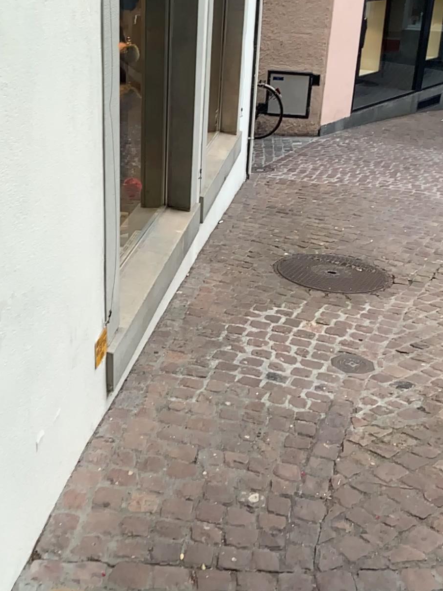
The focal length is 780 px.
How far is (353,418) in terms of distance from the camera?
10.3ft

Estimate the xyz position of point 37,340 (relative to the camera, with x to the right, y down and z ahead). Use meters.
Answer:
(-0.50, 0.12, 2.10)

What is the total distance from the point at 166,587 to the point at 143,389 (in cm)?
112

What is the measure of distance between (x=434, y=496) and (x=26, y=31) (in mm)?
1918

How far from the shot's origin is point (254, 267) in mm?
4784

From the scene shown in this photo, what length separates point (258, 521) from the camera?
249cm

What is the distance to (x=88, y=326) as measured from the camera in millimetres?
2721

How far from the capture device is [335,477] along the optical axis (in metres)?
2.74

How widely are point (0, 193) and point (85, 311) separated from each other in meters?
0.96

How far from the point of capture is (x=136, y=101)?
437cm

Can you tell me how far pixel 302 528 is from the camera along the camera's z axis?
2.47m

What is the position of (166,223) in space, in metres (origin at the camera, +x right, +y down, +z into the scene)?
(-0.31, -0.40, 4.31)

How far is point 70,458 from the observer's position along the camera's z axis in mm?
2599

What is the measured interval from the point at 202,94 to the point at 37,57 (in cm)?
255

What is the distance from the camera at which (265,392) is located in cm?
329

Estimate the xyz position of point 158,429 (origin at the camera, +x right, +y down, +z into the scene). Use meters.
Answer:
(-0.24, 0.50, 2.93)
